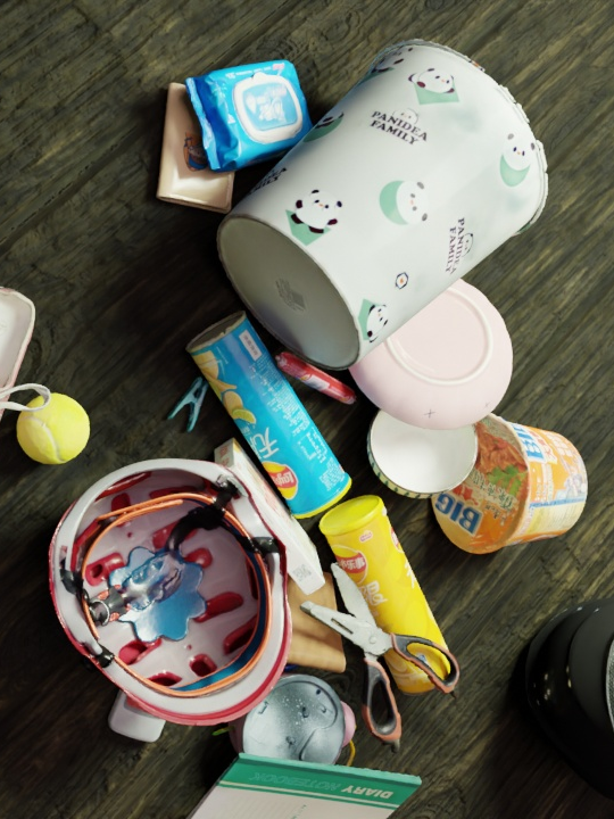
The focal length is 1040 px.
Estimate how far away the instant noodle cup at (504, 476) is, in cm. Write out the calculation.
Edge pixels: (431, 499), (586, 499)
Real size across the view: about 17.1 cm
Size in pixels = 586 - 431 = 155 px
Depth = focal length * real size / size in pixels = 1040 * 17.1 / 155 = 114.7 cm
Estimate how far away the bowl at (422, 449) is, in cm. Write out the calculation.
Edge pixels: (367, 451), (478, 451)
Real size across the view: about 11.9 cm
Size in pixels = 478 - 367 = 111 px
Depth = focal length * real size / size in pixels = 1040 * 11.9 / 111 = 111.5 cm
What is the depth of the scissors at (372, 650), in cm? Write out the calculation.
Edge pixels: (331, 573), (459, 672)
Real size across the view: about 16.5 cm
Size in pixels = sqrt((459 - 331)^2 + (672 - 573)^2) = 162 px
Depth = focal length * real size / size in pixels = 1040 * 16.5 / 162 = 105.9 cm
